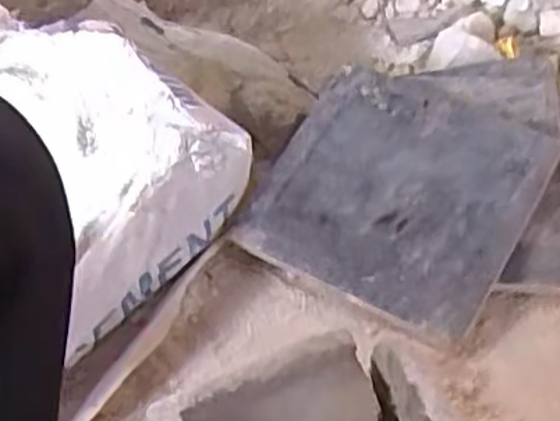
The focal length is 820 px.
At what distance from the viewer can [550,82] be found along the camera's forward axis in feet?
2.844

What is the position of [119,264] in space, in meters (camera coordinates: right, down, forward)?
(-0.136, 0.045, 0.687)

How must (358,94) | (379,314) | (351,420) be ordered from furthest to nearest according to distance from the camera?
(358,94), (379,314), (351,420)

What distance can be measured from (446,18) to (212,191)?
0.437m

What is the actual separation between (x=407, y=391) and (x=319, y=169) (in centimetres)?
27.5

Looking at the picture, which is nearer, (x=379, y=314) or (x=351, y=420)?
(x=351, y=420)

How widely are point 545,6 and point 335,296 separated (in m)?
0.473

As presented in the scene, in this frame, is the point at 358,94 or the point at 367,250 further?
the point at 358,94

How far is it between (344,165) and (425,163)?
0.080 meters

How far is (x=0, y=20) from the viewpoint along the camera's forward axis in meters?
0.952

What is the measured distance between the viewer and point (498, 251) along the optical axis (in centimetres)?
75.5

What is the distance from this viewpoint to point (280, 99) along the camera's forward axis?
3.013 feet

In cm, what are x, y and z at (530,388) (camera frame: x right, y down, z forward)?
(21.4, 15.3, 70.2)

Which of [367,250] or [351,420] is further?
[367,250]

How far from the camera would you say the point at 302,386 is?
0.631 m

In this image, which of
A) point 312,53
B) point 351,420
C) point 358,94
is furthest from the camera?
point 312,53

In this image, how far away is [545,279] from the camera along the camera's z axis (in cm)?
76.7

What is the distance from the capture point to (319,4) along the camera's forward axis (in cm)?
118.2

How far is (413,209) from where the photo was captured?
2.600 feet

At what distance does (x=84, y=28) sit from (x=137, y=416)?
43.8 cm

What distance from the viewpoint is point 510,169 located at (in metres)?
0.804

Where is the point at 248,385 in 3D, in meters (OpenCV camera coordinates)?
(-0.024, 0.133, 0.618)

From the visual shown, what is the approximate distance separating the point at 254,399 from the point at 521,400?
237mm
